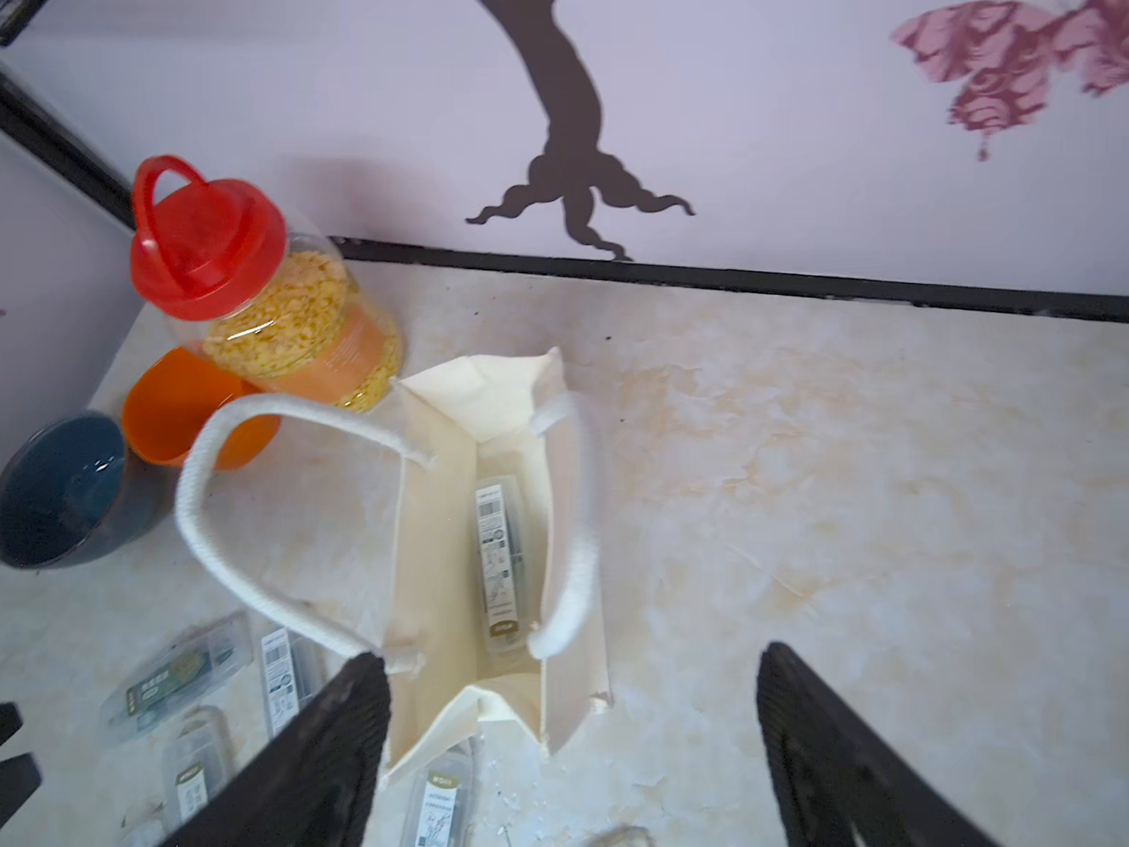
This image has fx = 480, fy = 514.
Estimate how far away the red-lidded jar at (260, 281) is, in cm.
37.4
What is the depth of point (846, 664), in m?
0.373
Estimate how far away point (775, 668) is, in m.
0.089
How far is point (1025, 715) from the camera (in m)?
0.348
